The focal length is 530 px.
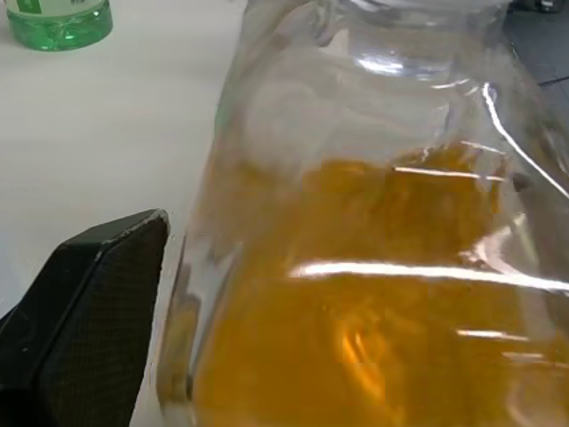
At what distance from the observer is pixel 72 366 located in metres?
0.06

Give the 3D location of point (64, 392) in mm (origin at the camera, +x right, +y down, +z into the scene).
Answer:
(-23, 18, 57)

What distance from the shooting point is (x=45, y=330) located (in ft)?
0.18

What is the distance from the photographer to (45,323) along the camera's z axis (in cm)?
5.7

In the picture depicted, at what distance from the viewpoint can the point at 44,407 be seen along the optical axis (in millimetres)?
54

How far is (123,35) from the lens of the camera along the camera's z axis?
339 mm

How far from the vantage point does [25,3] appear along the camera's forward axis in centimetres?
30.3

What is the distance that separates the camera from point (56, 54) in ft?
1.05

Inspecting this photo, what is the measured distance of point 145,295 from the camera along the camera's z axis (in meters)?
0.08

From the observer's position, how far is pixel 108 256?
0.07 meters
